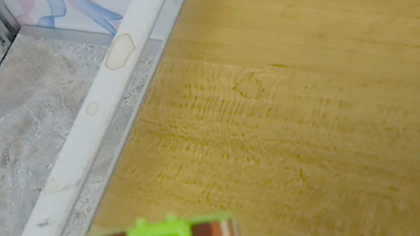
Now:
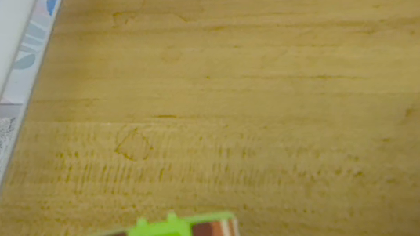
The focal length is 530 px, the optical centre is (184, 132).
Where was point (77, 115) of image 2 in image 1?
[206, 55]
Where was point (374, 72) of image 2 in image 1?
out of view
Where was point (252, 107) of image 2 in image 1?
[355, 66]
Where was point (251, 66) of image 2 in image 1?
[360, 30]
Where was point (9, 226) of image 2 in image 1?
[146, 136]
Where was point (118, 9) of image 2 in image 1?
out of view
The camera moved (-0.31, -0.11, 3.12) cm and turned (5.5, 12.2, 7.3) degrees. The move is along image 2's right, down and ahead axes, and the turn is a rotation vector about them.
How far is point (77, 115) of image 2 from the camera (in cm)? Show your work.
In image 1: (206, 55)
Lens distortion: small, but non-square pixels can throw off triangulation
Estimated depth ≈ 15.4 cm
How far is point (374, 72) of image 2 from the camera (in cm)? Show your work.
In image 1: out of view, so can't triangulate
Estimated depth ≈ 14.4 cm
